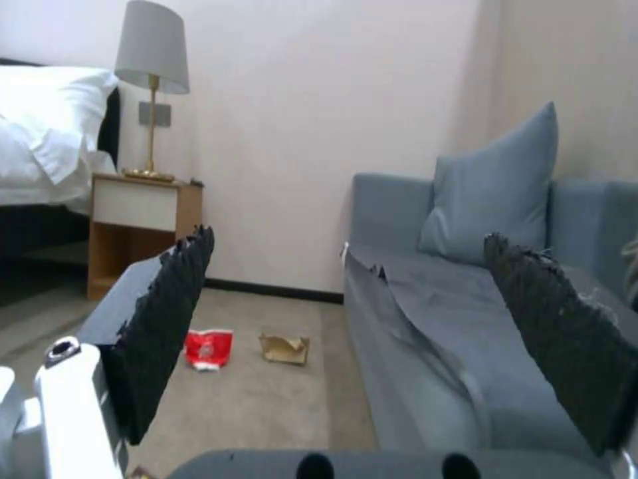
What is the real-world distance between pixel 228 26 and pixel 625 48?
1751 millimetres

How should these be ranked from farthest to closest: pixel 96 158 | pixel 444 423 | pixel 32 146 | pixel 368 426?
pixel 96 158 → pixel 32 146 → pixel 368 426 → pixel 444 423

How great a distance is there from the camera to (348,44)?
1829 mm

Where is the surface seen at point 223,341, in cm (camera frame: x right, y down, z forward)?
(-32.5, 25.8, 110.6)

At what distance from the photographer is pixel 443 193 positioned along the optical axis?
1602 millimetres

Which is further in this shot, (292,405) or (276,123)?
(276,123)

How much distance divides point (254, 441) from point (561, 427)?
0.649 m

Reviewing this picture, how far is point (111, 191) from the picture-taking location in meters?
1.445

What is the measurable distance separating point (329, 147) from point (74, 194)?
4.025 ft

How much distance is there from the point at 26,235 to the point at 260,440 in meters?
1.132

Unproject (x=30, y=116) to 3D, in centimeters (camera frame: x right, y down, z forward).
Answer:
(-107.0, -34.9, 119.9)

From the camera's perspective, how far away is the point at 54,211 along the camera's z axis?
1.353 meters

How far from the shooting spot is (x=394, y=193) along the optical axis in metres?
1.720

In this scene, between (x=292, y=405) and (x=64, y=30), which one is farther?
(x=64, y=30)

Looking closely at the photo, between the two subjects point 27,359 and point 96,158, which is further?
point 96,158

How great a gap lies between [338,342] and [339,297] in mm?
511

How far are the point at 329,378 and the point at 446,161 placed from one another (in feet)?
3.402

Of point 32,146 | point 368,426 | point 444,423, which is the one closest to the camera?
point 444,423

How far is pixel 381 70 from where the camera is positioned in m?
1.842

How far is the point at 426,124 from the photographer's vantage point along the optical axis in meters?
1.865

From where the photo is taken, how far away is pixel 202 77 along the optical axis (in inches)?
71.93

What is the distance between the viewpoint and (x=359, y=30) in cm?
182.5

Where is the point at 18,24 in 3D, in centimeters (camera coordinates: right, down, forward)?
(-164.8, -89.1, 177.9)
